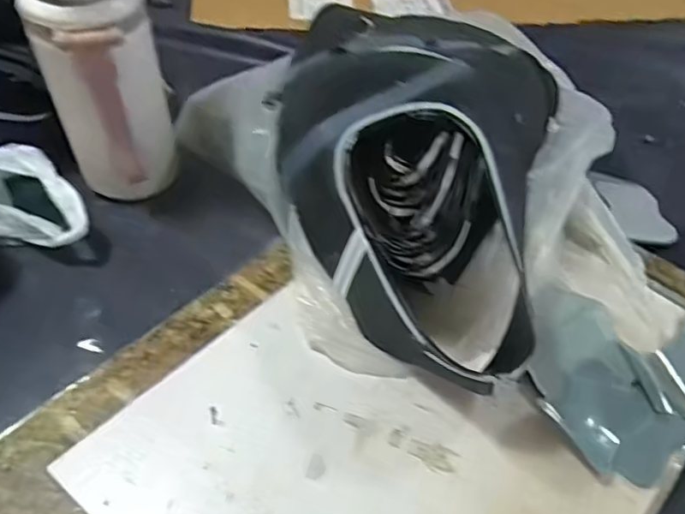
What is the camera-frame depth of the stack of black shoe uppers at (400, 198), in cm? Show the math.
Edge pixels: (441, 17), (441, 377)
Actual span parallel to the image plane: about 27.4 cm
Apparent span = 377 - 17 = 360 px
Focal length: about 610 px
Depth = focal length * actual span / apparent span = 610 * 27.4 / 360 = 46.4 cm
